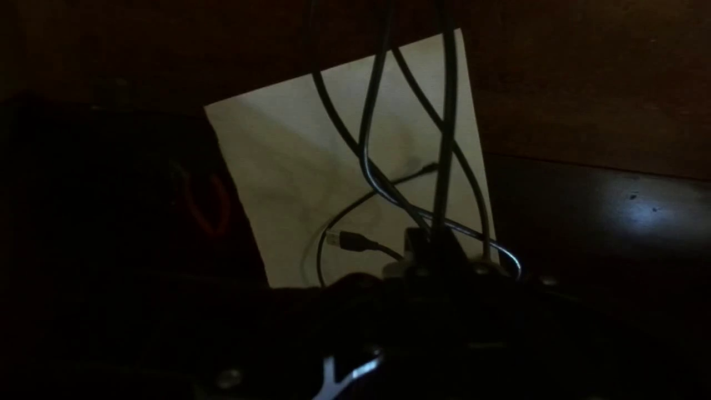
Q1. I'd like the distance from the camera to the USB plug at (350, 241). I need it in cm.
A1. Around 48.1 cm

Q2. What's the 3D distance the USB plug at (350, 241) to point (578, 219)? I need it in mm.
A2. Around 253 mm

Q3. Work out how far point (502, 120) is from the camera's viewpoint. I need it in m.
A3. Around 0.391 m

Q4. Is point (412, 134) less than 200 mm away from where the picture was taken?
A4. No

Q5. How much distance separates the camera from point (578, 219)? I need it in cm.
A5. Around 44.4 cm

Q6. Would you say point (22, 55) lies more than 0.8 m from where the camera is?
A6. No

